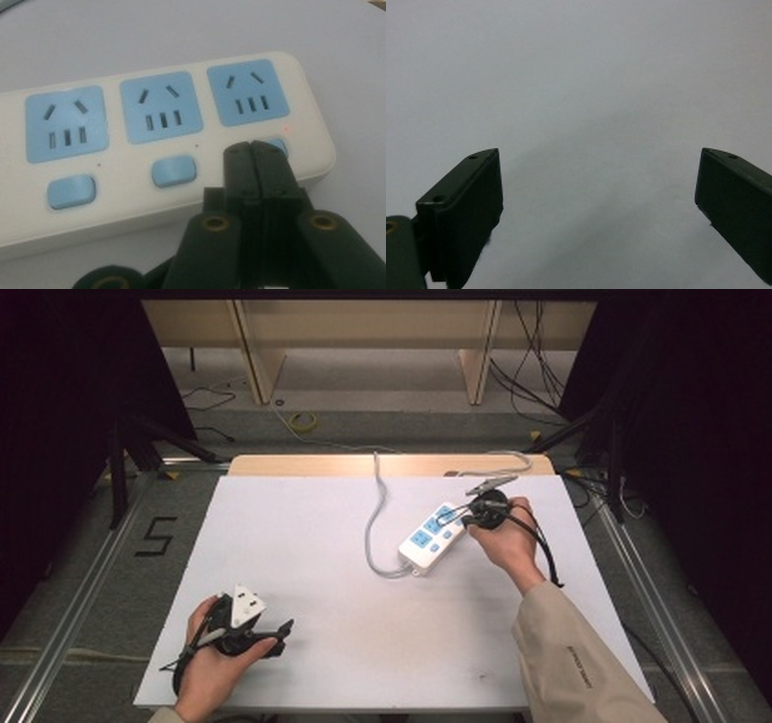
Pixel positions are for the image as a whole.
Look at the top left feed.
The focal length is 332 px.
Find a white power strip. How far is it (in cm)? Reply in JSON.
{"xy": [128, 163], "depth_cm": 14.1}
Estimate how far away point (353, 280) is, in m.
0.055
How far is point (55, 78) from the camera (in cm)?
19.0
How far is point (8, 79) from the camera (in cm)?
18.7
